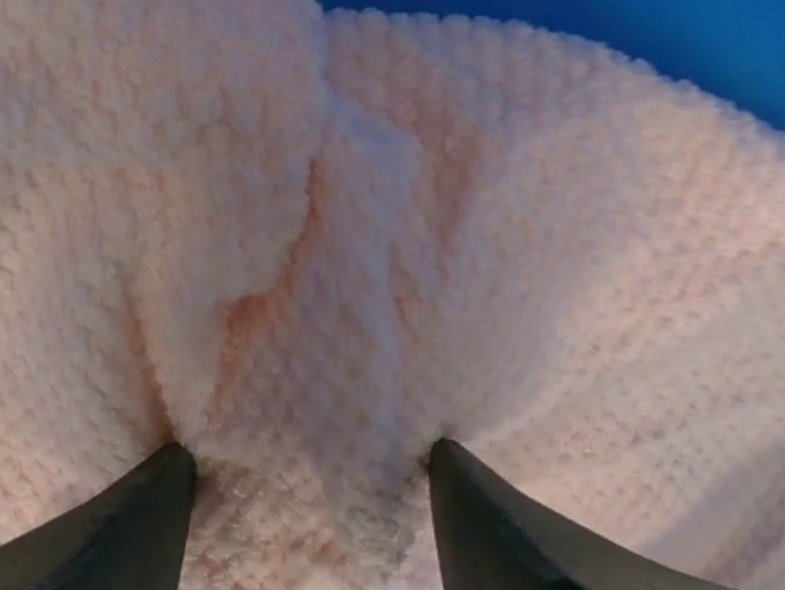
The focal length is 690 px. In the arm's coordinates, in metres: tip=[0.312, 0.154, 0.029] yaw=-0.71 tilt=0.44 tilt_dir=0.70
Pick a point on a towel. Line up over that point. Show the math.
Towel: pixel (92, 204)
Spot straight below the gripper: (299, 447)
Gap right in the image ≈ -0.035 m
Gap up in the image ≈ 0.054 m
Image right, in the arm's axes = (cos(yaw), sin(yaw)) = (cos(-0.71), sin(-0.71)) = (0.758, -0.652)
Image up, in the arm's axes = (-sin(yaw), cos(yaw)) = (0.652, 0.758)
Move = gap right × image right + gap up × image up = -0.035 × (0.758, -0.652) + 0.054 × (0.652, 0.758) = (0.009, 0.064) m
Target = tip + move = (0.312, 0.154) + (0.009, 0.064) = (0.321, 0.218) m
Length of the move = √(0.009² + 0.064²) = 0.065 m
Lined up before moving (within 0.02 m)? 0.065 ≥ 0.02, so no
